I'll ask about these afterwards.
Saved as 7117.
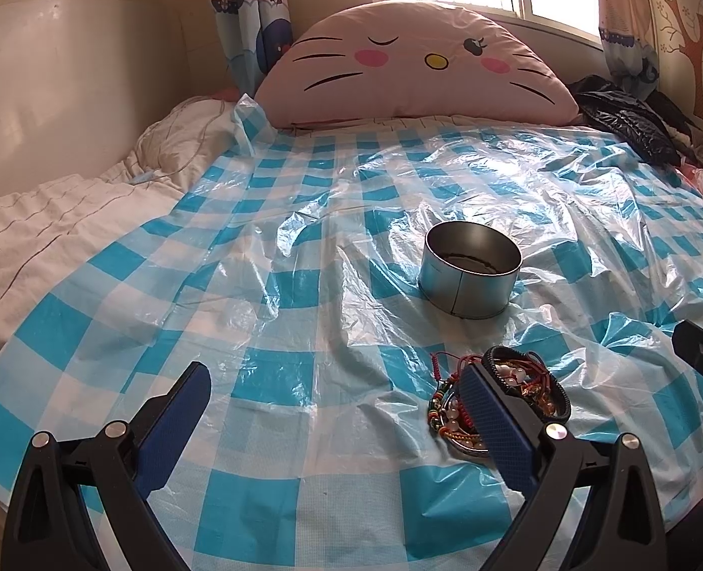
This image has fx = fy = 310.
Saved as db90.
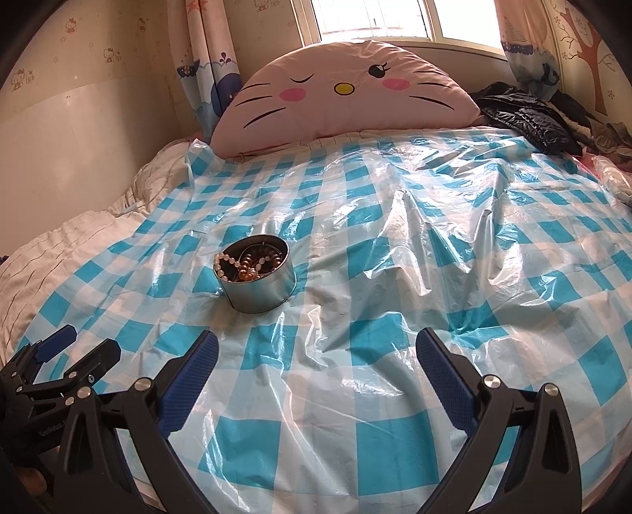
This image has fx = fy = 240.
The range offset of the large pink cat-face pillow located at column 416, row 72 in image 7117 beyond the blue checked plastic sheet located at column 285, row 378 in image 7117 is 52.4 centimeters.
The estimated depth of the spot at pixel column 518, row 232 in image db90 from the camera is 24.7 centimeters.
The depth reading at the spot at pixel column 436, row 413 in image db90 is 12.8 centimeters.
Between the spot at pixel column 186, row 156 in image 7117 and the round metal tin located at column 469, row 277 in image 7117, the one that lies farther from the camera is the spot at pixel column 186, row 156 in image 7117.
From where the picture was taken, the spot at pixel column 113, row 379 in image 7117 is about 16.8 centimeters away.
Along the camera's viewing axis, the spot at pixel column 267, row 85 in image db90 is 74.5 centimeters out.
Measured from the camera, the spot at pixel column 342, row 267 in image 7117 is 31.8 centimeters away.
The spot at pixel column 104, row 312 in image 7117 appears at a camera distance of 19.7 centimeters.
